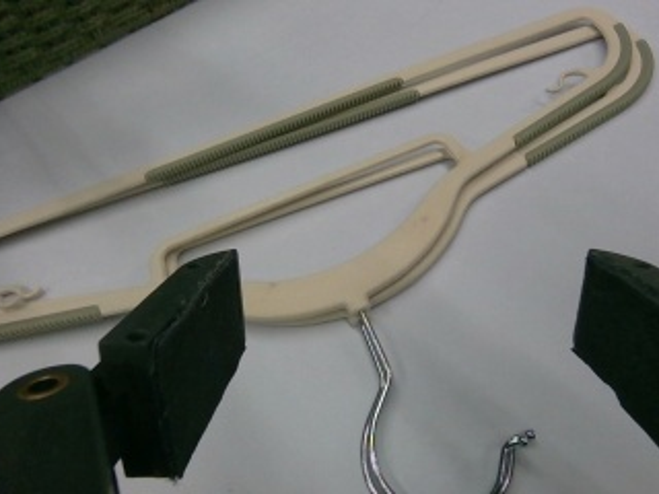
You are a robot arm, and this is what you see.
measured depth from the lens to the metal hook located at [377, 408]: 15.3 centimeters.
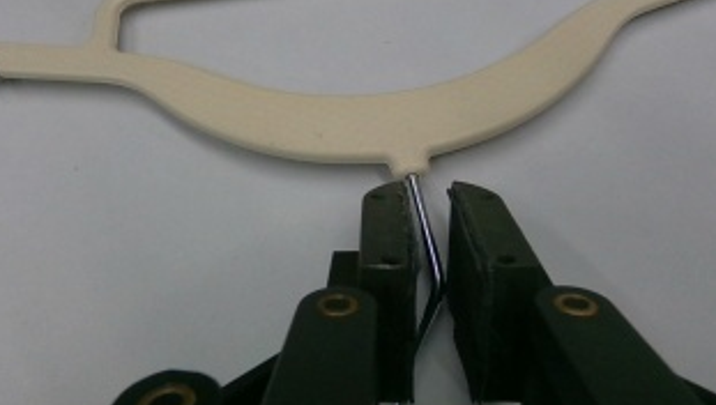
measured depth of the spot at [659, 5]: 13.4 centimeters.
